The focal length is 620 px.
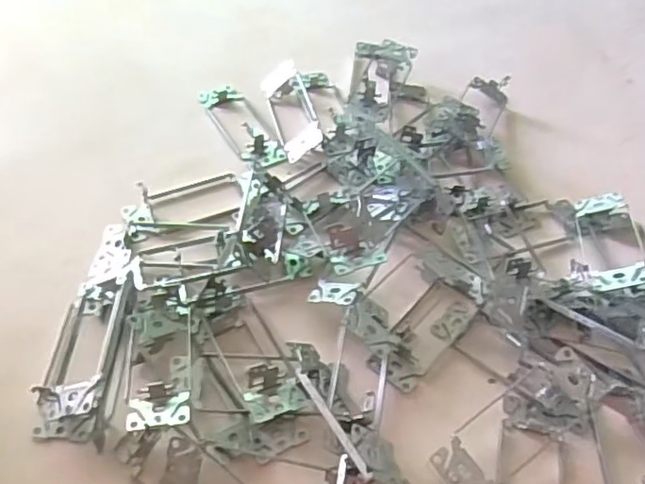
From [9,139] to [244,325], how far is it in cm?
26.8

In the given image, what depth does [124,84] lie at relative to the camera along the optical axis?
1.783 ft

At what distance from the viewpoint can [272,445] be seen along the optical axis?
0.352 meters

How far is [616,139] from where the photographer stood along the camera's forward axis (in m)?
0.540

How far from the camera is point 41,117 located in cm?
51.7

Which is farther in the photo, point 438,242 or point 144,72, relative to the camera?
point 144,72

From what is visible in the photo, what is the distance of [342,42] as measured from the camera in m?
0.588

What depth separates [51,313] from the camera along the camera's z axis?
0.401 m

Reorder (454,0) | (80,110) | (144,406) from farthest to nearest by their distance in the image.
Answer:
1. (454,0)
2. (80,110)
3. (144,406)

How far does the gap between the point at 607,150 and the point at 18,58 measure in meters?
0.527

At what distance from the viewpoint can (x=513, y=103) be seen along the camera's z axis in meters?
0.560

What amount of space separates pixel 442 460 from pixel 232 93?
0.345m

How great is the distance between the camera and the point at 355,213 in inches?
17.76

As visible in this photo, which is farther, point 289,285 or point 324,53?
point 324,53

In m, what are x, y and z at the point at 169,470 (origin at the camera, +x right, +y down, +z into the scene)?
(-0.083, 0.123, 0.333)

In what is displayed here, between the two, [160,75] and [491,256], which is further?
[160,75]

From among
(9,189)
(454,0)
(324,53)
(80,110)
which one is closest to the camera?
(9,189)

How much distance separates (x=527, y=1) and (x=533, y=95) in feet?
0.506

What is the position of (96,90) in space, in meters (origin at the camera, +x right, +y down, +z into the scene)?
(-0.198, -0.133, 0.539)

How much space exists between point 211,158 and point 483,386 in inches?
10.42

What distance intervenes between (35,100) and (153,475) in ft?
1.158

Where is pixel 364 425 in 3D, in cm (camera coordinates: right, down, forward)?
(2.3, 9.9, 33.7)

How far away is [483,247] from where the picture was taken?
44.4 cm
